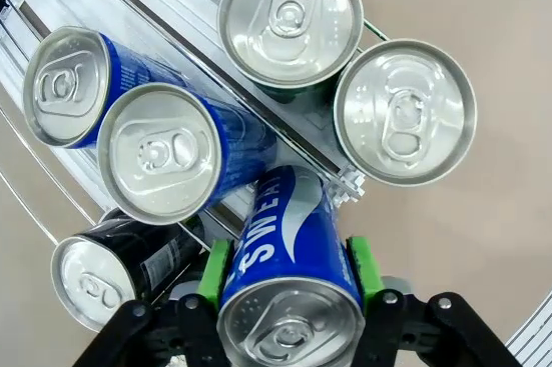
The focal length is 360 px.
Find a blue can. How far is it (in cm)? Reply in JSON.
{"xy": [289, 301], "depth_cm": 10.0}
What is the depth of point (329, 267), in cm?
10.9
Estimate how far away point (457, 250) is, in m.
0.262
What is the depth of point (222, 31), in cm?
12.3
